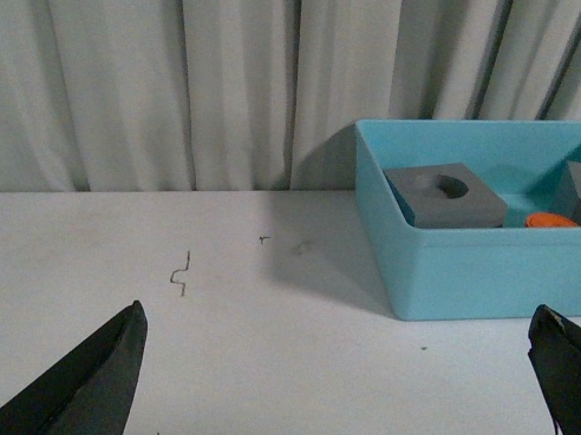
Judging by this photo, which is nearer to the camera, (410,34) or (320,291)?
(320,291)

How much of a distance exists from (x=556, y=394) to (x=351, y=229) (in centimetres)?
45.6

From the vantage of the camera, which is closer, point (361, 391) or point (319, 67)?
point (361, 391)

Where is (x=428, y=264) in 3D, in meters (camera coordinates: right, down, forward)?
(0.110, 0.038, 0.378)

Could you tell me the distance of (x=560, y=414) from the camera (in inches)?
3.58

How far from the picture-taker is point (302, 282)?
46.7 cm

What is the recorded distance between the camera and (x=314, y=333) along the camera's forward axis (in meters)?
0.411

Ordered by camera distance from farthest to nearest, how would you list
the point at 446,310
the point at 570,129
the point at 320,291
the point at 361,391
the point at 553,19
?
1. the point at 570,129
2. the point at 553,19
3. the point at 320,291
4. the point at 446,310
5. the point at 361,391

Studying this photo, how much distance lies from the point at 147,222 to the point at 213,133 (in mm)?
129

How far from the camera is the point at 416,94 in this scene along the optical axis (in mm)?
561

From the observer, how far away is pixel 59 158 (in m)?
0.575

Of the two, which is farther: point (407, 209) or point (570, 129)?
point (570, 129)

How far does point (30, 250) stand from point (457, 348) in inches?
17.11

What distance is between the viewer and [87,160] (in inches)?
22.33

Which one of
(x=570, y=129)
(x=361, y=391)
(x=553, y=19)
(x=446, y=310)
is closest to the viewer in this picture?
(x=361, y=391)

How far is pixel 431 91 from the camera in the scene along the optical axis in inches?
22.00

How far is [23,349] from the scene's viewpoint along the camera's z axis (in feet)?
1.270

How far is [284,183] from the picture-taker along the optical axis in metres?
0.612

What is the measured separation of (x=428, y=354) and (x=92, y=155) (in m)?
0.434

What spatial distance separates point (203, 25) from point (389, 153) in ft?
0.851

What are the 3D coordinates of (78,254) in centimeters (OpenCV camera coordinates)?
(-22.4, 3.9, 49.4)

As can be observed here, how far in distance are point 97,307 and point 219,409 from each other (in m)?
0.163

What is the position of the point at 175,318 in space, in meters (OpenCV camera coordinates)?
(-0.103, 0.090, 0.420)
